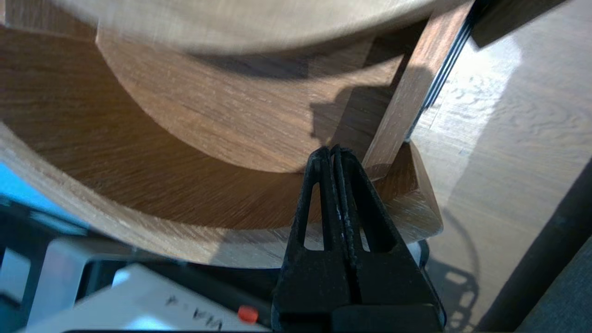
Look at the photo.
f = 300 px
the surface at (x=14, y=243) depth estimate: 356 mm
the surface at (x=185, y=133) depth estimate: 227 mm
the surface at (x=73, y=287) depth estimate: 317 mm
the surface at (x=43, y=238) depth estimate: 339 mm
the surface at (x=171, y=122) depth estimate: 228 mm
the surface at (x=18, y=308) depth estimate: 355 mm
